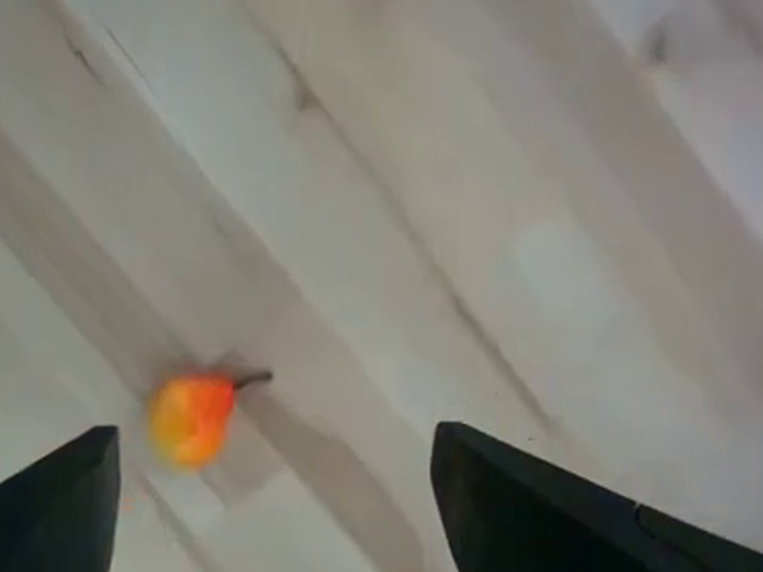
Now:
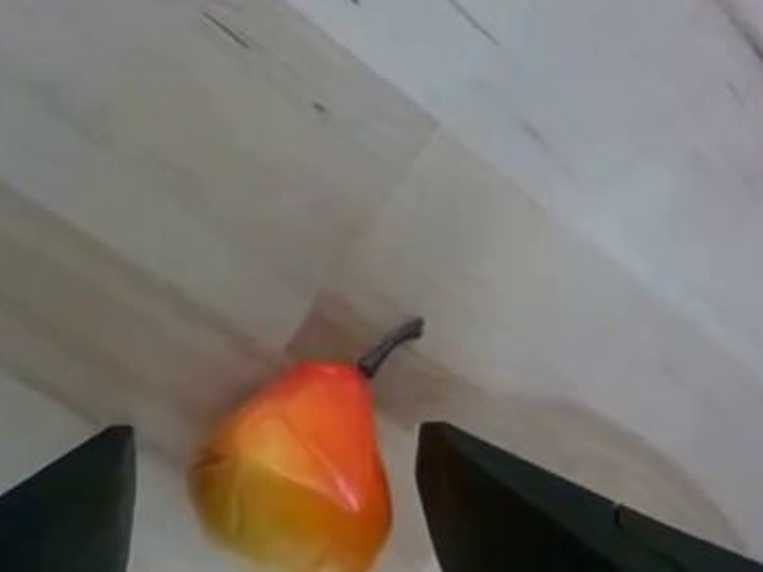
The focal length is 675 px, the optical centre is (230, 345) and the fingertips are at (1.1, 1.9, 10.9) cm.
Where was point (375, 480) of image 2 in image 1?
[221, 430]
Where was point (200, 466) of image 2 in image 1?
[148, 399]
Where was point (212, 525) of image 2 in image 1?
[146, 422]
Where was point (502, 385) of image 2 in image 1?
[304, 418]
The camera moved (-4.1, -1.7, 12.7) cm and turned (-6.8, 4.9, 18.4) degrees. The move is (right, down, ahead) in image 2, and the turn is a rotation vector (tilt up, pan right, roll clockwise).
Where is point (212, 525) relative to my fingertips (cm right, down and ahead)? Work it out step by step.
Match in image 1: (146, 422)
Lens distortion: small
Without the rotation = (146, 422) rotated by (6.8, -4.9, -18.4) degrees = (105, 375)
Parallax in y = 375 - 525 = -150 px
Pixels from centre = 375 - 345 = 30 px
Depth = (focal length * move down - pixels from centre * move ahead) / parallax = (675 * (-1.7) - 30 * 12.7) / (-150) = (-1147.5 - 381) / (-150) = -1528.5 / (-150) = 10.2 cm
Right of the camera = (x - centre x) * depth / focal length = (212 - 230) * 10.2 / 675 = -0.3 cm
Down from the camera = (y - centre y) * depth / focal length = (525 - 345) * 10.2 / 675 = 2.7 cm
Offset = (right, down, depth) - fingertips = (-0.3, 2.7, 10.2) - (1.1, 1.9, 10.9) = (-1.4, 0.8, -0.7) cm
Between the fingers? yes
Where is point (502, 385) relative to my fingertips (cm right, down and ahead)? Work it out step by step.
Match in image 1: (304, 418)
Lens distortion: small
Without the rotation = (304, 418) rotated by (6.8, -4.9, -18.4) degrees = (253, 321)
Parallax in x = 253 - 502 = -249 px
Pixels from centre = 253 - 230 = 23 px
Depth = (focal length * move right - pixels from centre * move ahead) / parallax = (675 * (-4.1) - 23 * 12.7) / (-249) = (-2767.5 - 292.1) / (-249) = -3059.6 / (-249) = 12.3 cm
Right of the camera = (x - centre x) * depth / focal length = (502 - 230) * 12.3 / 675 = 5.0 cm
Down from the camera = (y - centre y) * depth / focal length = (385 - 345) * 12.3 / 675 = 0.7 cm
Offset = (right, down, depth) - fingertips = (5.0, 0.7, 12.3) - (1.1, 1.9, 10.9) = (3.9, -1.2, 1.4) cm
Between the fingers? no
